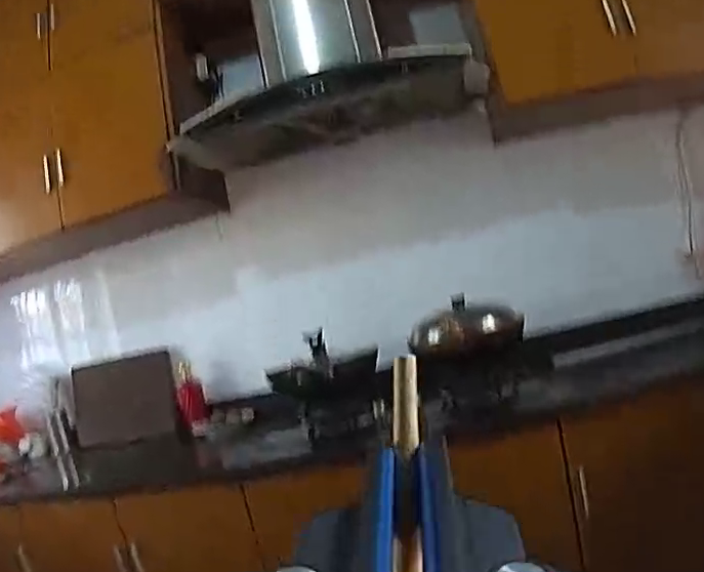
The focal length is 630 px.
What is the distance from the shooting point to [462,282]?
1911 mm

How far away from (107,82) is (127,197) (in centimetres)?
37.4

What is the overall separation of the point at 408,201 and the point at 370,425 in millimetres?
759

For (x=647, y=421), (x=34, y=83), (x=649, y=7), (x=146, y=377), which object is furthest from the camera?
(x=146, y=377)

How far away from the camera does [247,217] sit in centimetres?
204.7

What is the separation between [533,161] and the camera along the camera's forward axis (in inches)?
73.98

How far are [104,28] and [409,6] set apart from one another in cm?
99.5

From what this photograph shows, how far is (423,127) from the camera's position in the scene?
194.6 cm

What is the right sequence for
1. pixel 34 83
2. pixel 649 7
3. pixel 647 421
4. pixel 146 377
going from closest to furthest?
pixel 647 421 → pixel 649 7 → pixel 34 83 → pixel 146 377

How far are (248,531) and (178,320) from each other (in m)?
0.873

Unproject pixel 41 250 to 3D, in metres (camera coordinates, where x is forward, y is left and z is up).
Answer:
(1.934, 1.044, 0.123)

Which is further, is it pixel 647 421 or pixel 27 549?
pixel 27 549

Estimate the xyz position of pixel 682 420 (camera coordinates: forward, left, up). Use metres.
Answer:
(1.250, -0.737, -0.301)

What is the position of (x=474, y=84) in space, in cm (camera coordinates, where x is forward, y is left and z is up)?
(168.5, -33.7, 56.7)

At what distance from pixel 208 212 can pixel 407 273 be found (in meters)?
0.679

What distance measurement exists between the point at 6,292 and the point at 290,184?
1249 mm

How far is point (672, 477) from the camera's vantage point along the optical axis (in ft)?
4.111

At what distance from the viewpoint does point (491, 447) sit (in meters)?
1.333

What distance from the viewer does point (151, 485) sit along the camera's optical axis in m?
1.480

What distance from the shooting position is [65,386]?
212.8 centimetres

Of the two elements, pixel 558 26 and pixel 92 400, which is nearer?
pixel 558 26

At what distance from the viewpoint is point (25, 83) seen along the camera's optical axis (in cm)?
180.3

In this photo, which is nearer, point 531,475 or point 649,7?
point 531,475
